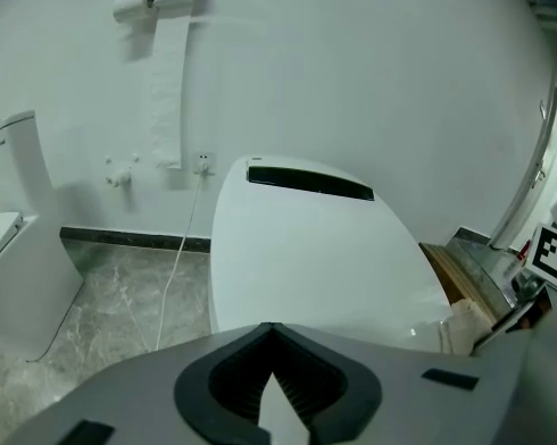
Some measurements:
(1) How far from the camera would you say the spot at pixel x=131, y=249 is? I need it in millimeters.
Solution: Approx. 701 millimeters
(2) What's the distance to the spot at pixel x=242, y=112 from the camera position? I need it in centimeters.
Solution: Approx. 50.3 centimeters
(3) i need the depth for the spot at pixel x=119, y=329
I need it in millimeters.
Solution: Approx. 410 millimeters
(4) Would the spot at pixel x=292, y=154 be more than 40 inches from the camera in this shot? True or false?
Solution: False
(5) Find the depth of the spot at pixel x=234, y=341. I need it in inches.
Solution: Approx. 3.0 inches
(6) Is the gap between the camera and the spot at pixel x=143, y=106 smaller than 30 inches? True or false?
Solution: True
